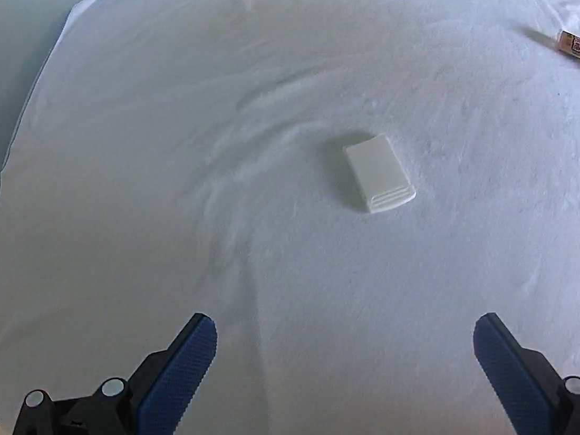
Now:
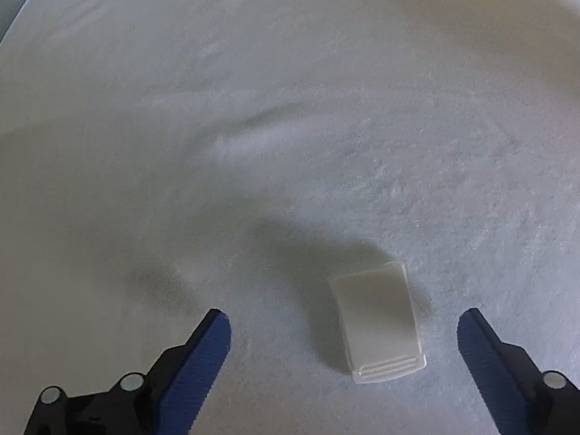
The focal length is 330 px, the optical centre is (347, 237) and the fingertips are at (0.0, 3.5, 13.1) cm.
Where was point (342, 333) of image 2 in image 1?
[356, 179]
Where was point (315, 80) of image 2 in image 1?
[317, 55]
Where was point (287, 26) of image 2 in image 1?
[292, 28]
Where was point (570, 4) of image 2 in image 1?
out of view
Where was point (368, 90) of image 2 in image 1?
[351, 55]
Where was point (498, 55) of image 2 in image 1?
[430, 22]
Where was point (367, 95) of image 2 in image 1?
[350, 57]
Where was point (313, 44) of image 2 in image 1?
[312, 36]
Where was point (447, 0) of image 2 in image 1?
out of view
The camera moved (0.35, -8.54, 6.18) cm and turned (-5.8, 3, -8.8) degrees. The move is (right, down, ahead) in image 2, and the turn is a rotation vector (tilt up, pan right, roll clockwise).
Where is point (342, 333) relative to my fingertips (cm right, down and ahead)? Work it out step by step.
Match in image 1: (356, 179)
Lens distortion: small
Without the rotation = (356, 179) rotated by (5.8, -3, 8.8) degrees = (350, 145)
Shift in y = 145 − 333 = -188 px
Pixels from centre = 145 − 237 = -92 px
Depth = (focal length × move down − pixels from centre × move ahead) ÷ shift = (330 × (-8.54) − (-92) × 6.18) ÷ (-188) = (-2818.2 − (-568.56)) ÷ (-188) = -2249.64 ÷ (-188) = 12.0 cm
Right of the camera = (x − centre x) × depth ÷ focal length = (342 − 347) × 12.0 ÷ 330 = -0.2 cm
Down from the camera = (y − centre y) × depth ÷ focal length = (333 − 237) × 12.0 ÷ 330 = 3.5 cm
From the fingertips = (right, down, depth) − fingertips = (-0.2, 3.5, 12.0) − (0.0, 3.5, 13.1) = (-0.2, 0.0, -1.1) cm
Between the fingers? yes
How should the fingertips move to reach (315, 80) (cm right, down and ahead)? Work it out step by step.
Match in image 1: (317, 55)
Lens distortion: too large to triangulate
Depth by eye ≈ 13.7 cm
Right of the camera ≈ -1.5 cm
Down from the camera ≈ -7.1 cm
From the fingertips = (right, down, depth) − fingertips = (-1.5, -7.1, 13.7) − (0.0, 3.5, 13.1) = (-1.5, -10.6, 0.6) cm
Between the fingers? no
